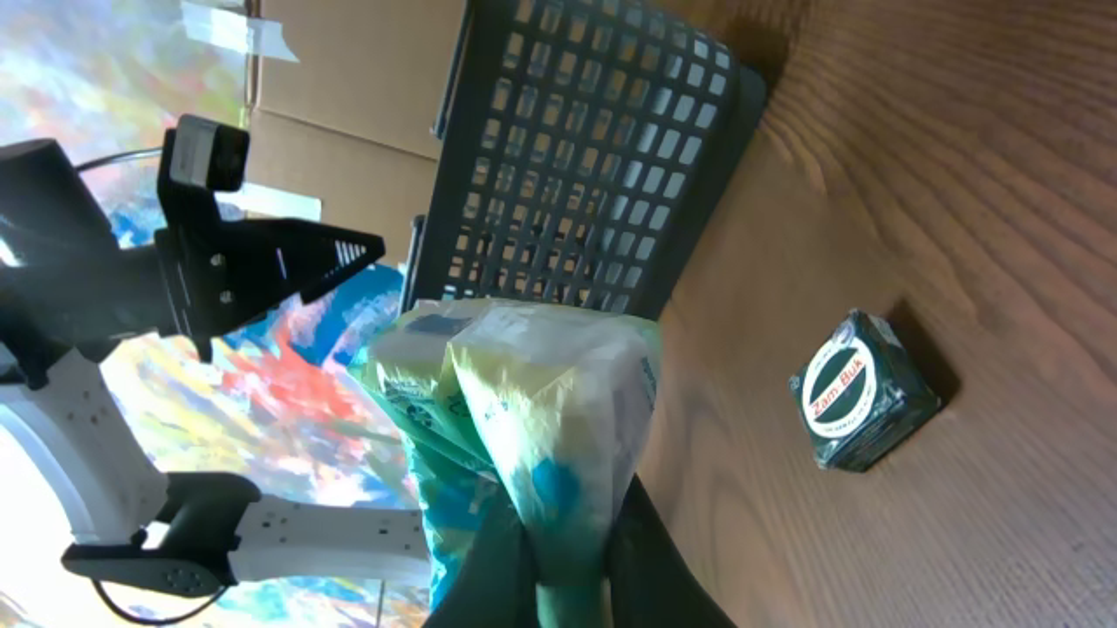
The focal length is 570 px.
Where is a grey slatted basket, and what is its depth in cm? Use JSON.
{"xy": [606, 103], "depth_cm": 49.5}
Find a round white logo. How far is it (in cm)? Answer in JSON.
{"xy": [835, 416], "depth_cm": 29.9}
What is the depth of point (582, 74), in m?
0.481
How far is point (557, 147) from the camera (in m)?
0.511
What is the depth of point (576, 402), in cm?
7.2
